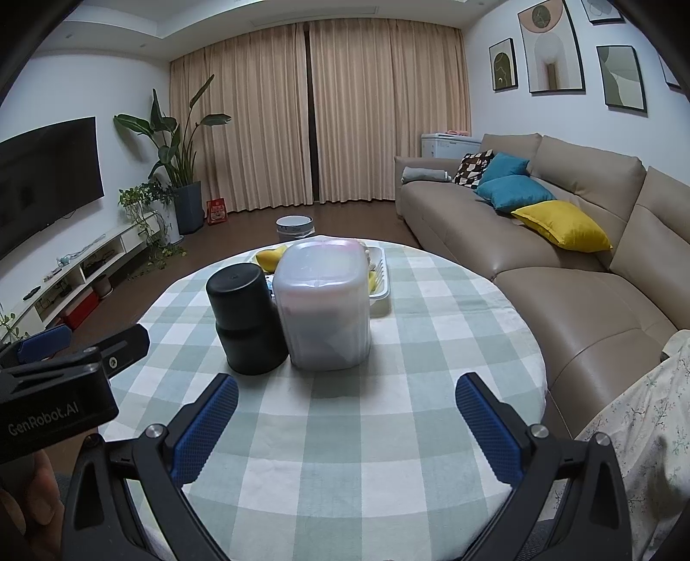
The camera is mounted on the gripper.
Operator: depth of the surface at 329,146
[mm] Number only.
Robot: 2523
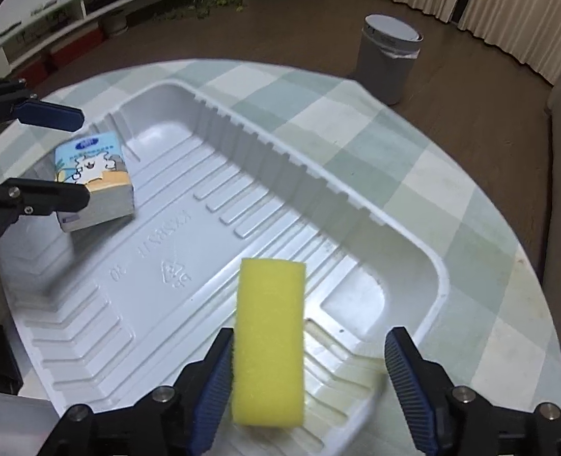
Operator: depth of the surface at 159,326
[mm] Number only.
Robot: 155
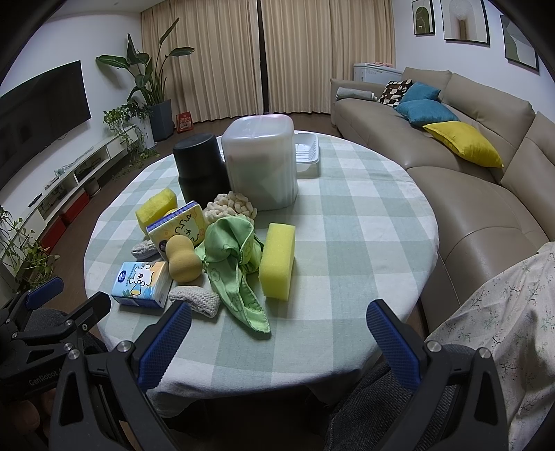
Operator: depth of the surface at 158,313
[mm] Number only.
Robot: 200
